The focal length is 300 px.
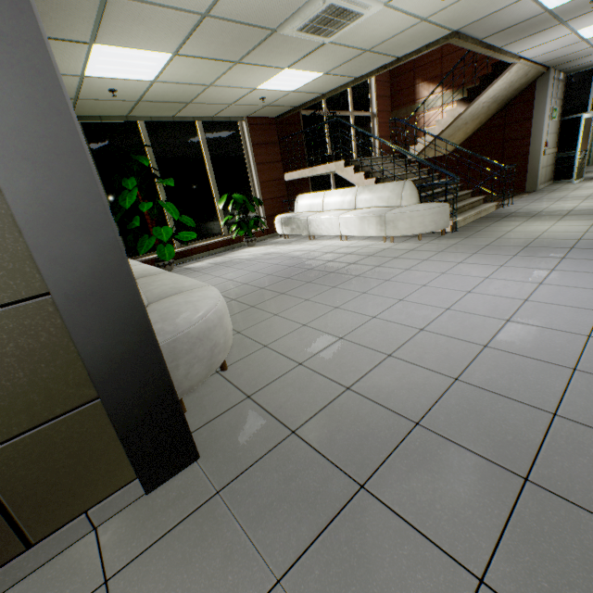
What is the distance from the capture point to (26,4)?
38.3 inches

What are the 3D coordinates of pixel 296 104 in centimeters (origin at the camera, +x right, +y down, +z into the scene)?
(-1, -493, 760)

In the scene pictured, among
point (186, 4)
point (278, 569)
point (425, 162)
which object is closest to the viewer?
point (278, 569)

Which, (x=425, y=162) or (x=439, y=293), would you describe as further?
(x=425, y=162)

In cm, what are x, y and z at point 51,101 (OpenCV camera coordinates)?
(-87, -69, 105)

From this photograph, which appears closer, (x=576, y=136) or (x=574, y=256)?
(x=574, y=256)

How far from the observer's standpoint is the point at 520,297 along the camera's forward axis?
2873mm

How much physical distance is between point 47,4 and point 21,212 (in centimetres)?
329

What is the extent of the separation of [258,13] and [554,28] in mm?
5816

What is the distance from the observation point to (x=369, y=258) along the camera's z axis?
5.05m

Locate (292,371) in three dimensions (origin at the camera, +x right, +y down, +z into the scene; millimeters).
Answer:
(-33, 588, 2338)

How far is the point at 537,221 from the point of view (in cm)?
560

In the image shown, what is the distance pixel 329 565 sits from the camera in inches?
44.0

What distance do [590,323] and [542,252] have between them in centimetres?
213

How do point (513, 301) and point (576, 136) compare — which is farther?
point (576, 136)

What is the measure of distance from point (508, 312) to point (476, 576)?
7.29 ft

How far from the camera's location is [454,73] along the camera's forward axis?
998 cm

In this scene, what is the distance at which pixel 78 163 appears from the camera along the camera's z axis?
44.3 inches

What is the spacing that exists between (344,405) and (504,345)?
4.37ft

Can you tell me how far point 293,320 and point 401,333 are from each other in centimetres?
114

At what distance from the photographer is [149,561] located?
4.03 feet

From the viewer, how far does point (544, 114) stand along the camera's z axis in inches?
342

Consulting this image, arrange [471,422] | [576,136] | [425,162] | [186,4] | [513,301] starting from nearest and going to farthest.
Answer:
1. [471,422]
2. [513,301]
3. [186,4]
4. [425,162]
5. [576,136]
